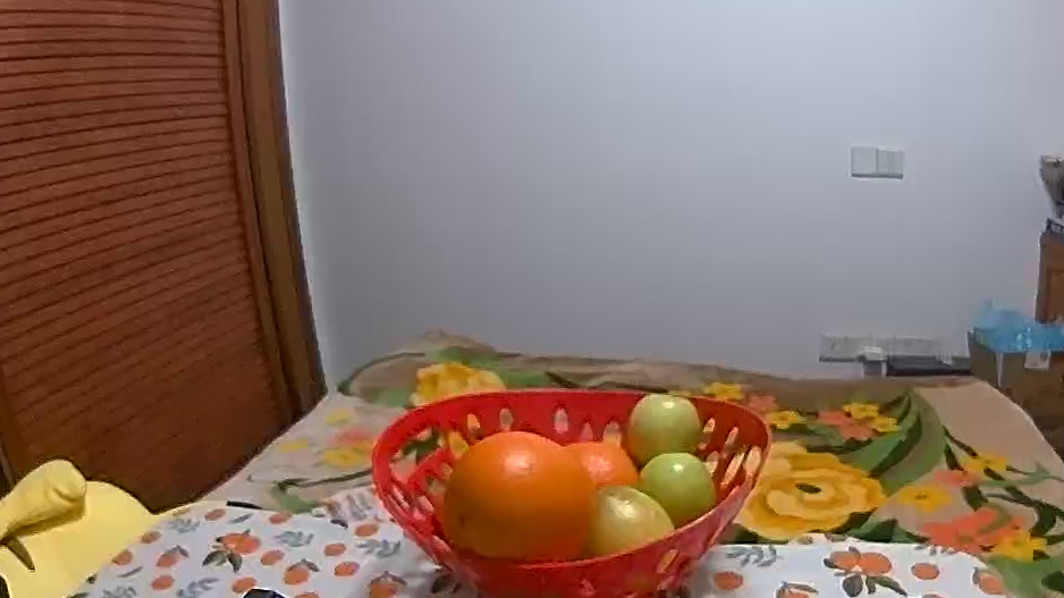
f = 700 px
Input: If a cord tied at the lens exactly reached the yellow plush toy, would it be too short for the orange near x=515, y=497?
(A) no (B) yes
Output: (A) no
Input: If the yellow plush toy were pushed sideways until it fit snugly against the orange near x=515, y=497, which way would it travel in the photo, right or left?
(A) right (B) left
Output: (A) right
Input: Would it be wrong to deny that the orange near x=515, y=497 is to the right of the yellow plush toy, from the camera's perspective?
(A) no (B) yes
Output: (B) yes
